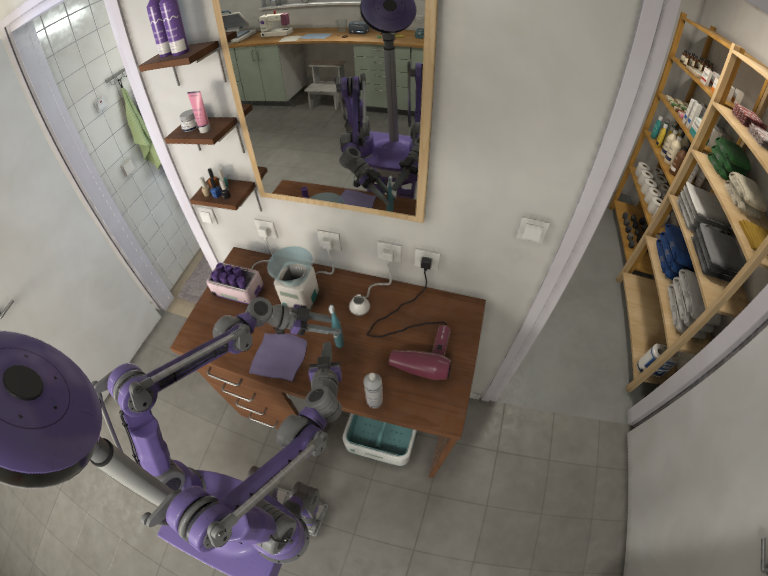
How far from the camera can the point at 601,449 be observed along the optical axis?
177.6 cm

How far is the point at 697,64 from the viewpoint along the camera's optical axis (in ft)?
5.45

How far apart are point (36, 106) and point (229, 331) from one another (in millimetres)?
1557

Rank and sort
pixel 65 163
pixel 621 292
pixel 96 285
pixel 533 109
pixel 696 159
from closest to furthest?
1. pixel 533 109
2. pixel 65 163
3. pixel 696 159
4. pixel 96 285
5. pixel 621 292

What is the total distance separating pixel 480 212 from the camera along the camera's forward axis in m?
1.06

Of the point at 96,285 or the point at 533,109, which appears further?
the point at 96,285

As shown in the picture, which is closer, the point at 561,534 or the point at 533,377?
the point at 561,534

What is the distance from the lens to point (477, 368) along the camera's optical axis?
1.76 meters

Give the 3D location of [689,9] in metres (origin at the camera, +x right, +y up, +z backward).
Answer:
(2.288, 2.086, -1.654)

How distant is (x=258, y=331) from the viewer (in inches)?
50.37

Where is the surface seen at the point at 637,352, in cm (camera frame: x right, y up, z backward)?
(158.3, -40.3, -200.5)

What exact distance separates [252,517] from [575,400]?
191.8 cm

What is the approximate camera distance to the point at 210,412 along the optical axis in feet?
6.45

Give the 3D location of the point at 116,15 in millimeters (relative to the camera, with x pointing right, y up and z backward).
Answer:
(-810, 826, -747)

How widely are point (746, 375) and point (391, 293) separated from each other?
1444mm

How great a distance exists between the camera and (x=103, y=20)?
49.81 inches

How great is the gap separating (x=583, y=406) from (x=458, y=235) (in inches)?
58.66

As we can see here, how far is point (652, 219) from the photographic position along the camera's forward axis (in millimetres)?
2023

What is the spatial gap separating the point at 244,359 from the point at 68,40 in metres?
1.80

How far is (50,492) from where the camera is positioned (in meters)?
1.53

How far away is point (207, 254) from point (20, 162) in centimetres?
106.3

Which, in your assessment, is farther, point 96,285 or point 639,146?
point 639,146

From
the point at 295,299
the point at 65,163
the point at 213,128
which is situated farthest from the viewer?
the point at 65,163
